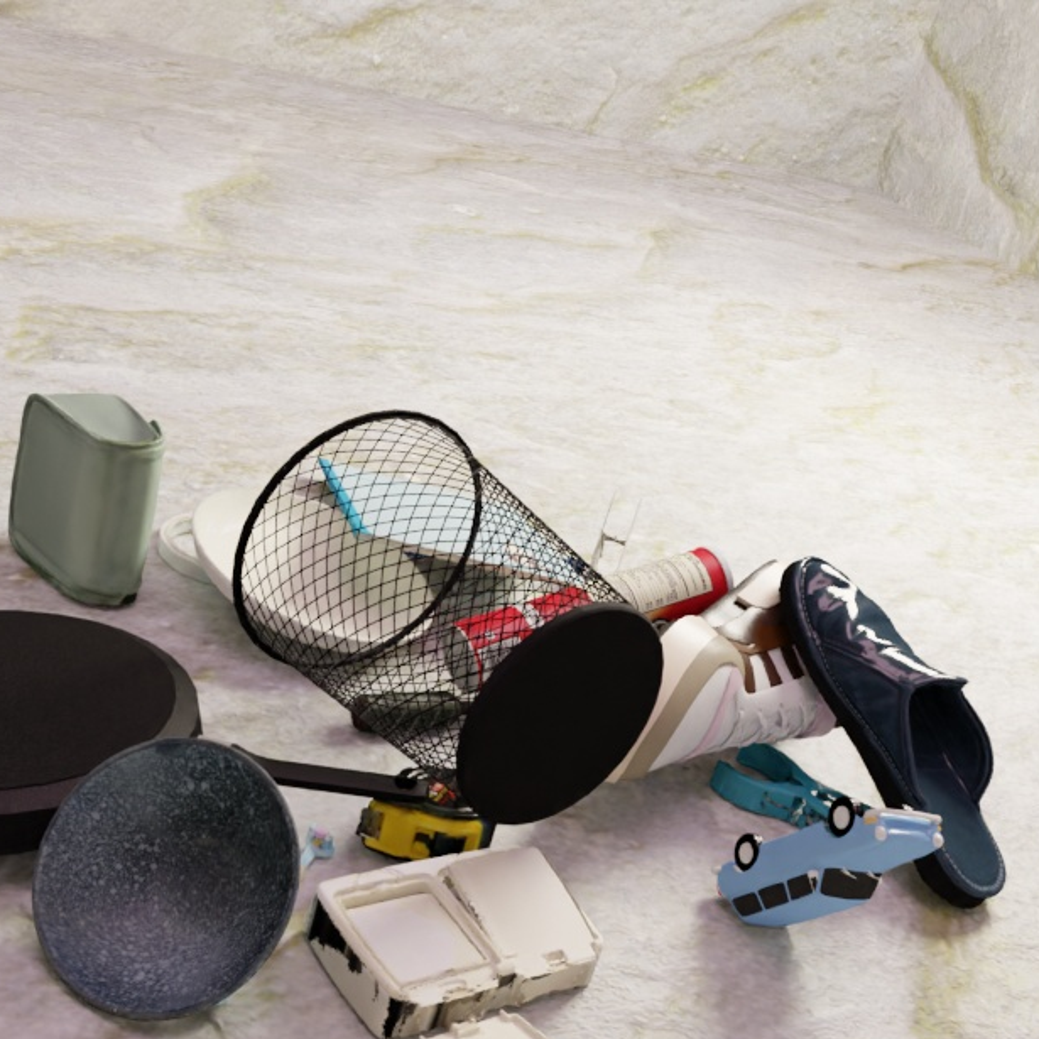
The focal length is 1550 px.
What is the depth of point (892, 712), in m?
1.013
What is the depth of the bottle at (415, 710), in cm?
102.7
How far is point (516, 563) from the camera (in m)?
1.262
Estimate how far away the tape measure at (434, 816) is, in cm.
91.1
